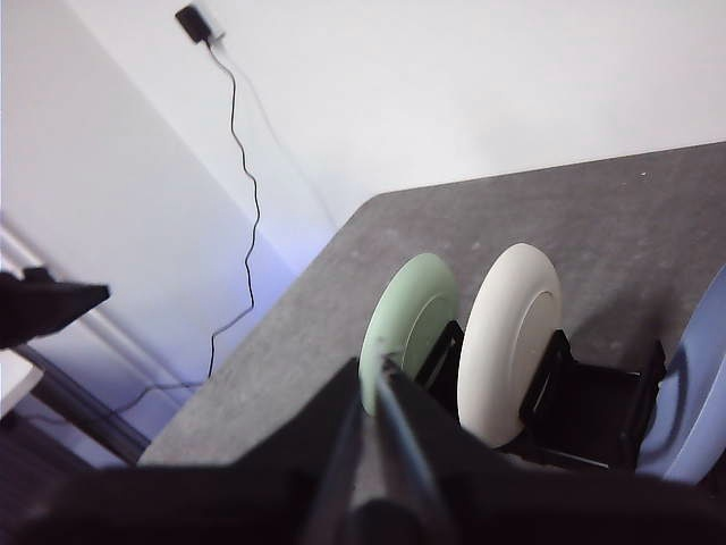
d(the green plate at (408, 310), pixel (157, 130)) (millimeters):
1206
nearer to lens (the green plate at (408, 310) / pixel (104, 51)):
green plate at (408, 310)
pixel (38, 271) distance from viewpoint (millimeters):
316
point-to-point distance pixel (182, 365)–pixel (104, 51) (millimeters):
871
